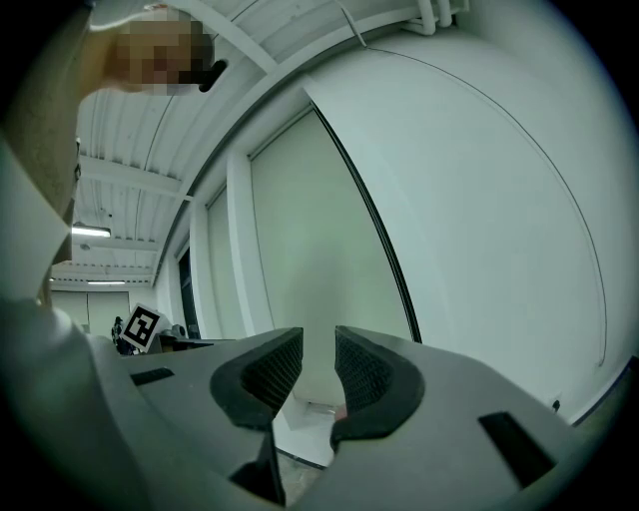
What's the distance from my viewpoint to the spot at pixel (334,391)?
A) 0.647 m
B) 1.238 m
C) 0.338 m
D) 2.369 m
A
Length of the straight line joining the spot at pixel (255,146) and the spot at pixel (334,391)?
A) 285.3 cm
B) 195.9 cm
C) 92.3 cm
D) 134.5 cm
B
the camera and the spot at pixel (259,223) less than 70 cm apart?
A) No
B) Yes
A
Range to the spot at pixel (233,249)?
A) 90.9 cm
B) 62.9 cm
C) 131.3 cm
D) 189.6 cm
A
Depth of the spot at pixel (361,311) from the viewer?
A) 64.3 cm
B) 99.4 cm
A
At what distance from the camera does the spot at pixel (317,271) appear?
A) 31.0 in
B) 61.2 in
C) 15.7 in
A
